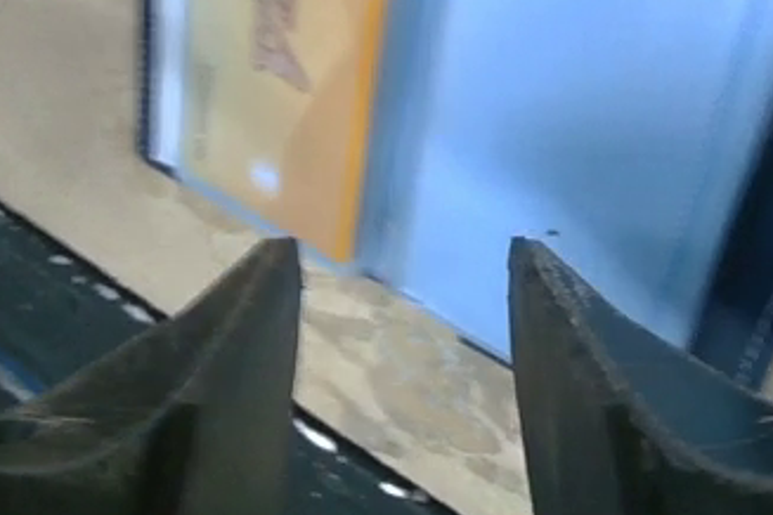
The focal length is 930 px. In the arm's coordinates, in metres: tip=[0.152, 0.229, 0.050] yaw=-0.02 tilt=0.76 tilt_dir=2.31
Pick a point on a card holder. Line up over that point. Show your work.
Card holder: at (629, 90)
Where the gripper would land: (493, 199)
Error right in the picture ~ 0.025 m
Error up in the picture ~ 0.027 m
Picture right, in the arm's axes = (cos(yaw), sin(yaw)) = (cos(-0.02), sin(-0.02)) = (1.000, -0.020)
Picture up, in the arm's axes = (-sin(yaw), cos(yaw)) = (0.020, 1.000)
Move = error right * picture right + error up * picture up = 0.025 * (1.000, -0.020) + 0.027 * (0.020, 1.000) = (0.026, 0.026) m
Target = tip + move = (0.152, 0.229) + (0.026, 0.026) = (0.178, 0.255) m
Distance to move = sqrt(0.026**2 + 0.026**2) = 0.037 m
Lined up to begin with (within 0.02 m)? 0.037 >= 0.02, so no
